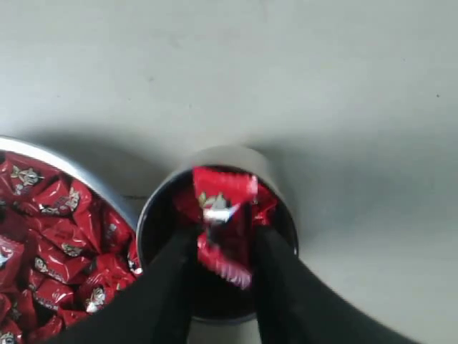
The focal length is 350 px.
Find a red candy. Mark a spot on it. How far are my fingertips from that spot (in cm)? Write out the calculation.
Where the fingertips would meet: at (226, 251), depth ~ 12.0 cm
Red candy: at (53, 294), depth ~ 22.1 cm
Forward = object depth - fingertip depth = 22.1 - 12.0 = 10.1 cm
Right of the fingertips ~ -10.8 cm
Down from the fingertips ~ 5.3 cm
Straight-line distance = sqrt(forward**2 + right**2 + down**2) = sqrt(10.1**2 + (-10.8)**2 + 5.3**2) = 15.7 cm
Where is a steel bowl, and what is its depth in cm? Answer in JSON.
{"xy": [222, 304], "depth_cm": 15.3}
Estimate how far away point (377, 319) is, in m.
0.217
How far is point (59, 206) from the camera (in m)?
0.212
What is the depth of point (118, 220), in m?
0.205
